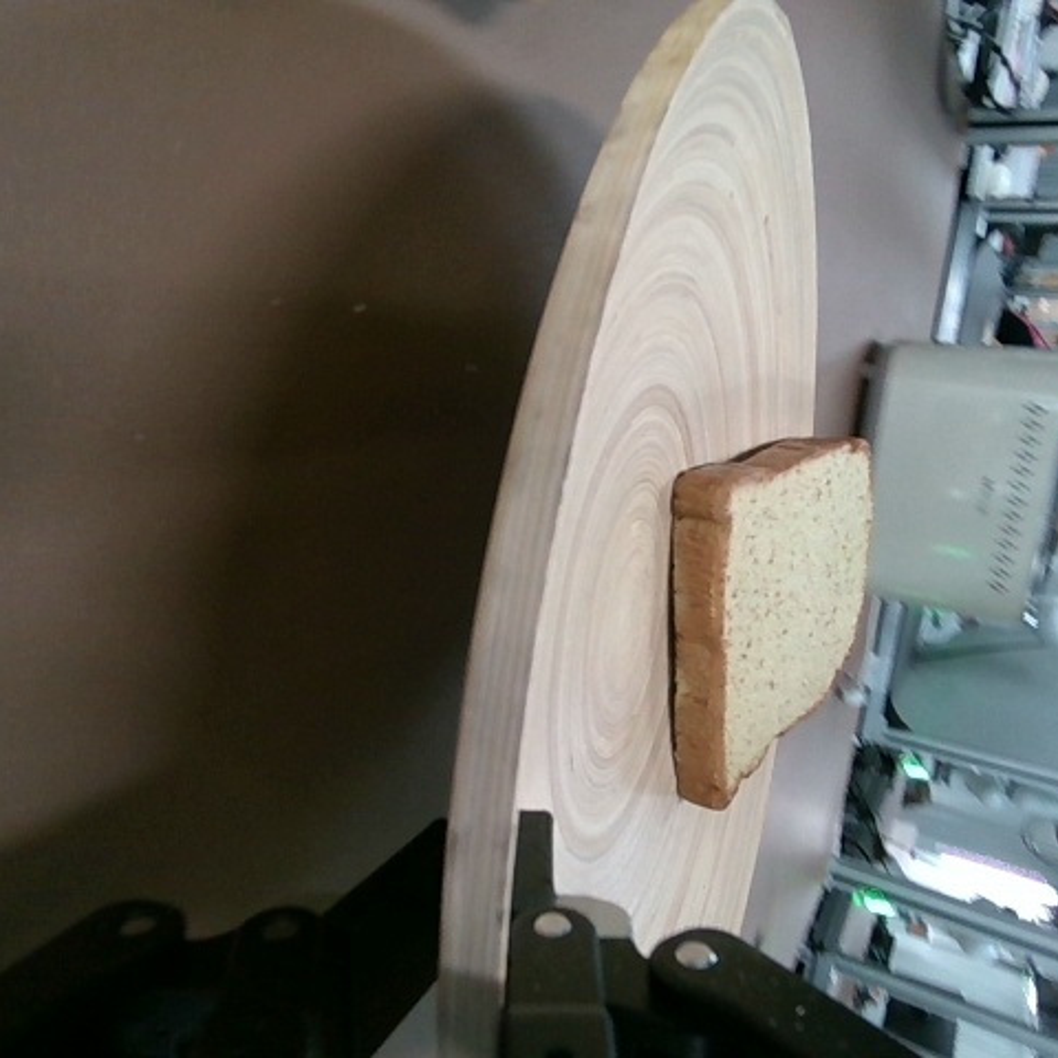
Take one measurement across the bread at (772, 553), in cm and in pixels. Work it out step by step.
True size ≈ 9.9 cm
Endpoints: (772, 446), (772, 741)
Size in the image = 741 − 446 = 295 px
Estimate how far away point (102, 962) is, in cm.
10.6
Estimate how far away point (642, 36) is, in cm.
26.9
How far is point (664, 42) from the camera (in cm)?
15.1
